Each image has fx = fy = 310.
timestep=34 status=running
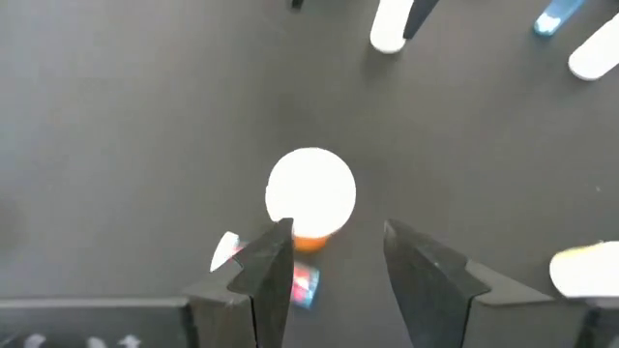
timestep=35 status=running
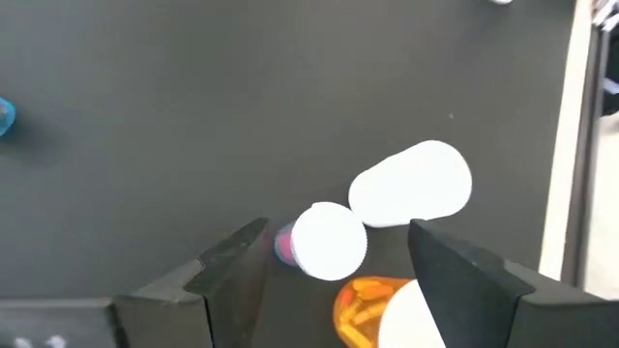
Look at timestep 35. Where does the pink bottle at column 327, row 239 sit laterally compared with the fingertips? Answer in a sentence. With respect to the gripper tips, the lateral displacement of the pink bottle at column 327, row 239 is 0.5cm to the left.
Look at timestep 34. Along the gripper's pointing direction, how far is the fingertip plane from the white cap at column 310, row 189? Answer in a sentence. The approach-axis offset between the TCP and the white cap at column 310, row 189 is 5.3cm.
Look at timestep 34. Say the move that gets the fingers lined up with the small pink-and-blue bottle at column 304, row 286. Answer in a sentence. Lining up the fingers on the small pink-and-blue bottle at column 304, row 286 means moving them 1.5cm to the left and 7.0cm down.
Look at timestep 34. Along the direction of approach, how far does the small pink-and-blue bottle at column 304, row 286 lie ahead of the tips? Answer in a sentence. Projected onto the approach axis, the distance from the fingertips to the small pink-and-blue bottle at column 304, row 286 comes to 5.6cm.
